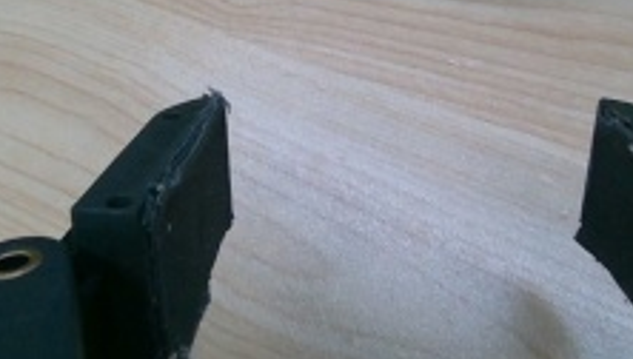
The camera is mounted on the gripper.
Prompt: Estimate, in the real 3D scene, the distance from the surface at (240, 280) to the surface at (300, 172). Use metres.
Response: 0.03 metres

Prompt: Report the depth value at the surface at (115, 277). Use metres.
Response: 0.07 metres

Prompt: Please give distance of the surface at (414, 61) from the surface at (115, 277). Use metres.
Response: 0.10 metres

Prompt: Compute the depth of the surface at (414, 61) in camera coordinates. Use metres.
Response: 0.15 metres

Prompt: Compare the depth of the surface at (240, 280) and the surface at (35, 89); which is closer to the camera?
Response: the surface at (240, 280)

Prompt: What depth would a depth sensor at the camera report for the surface at (300, 172), in metres?
Response: 0.14 metres

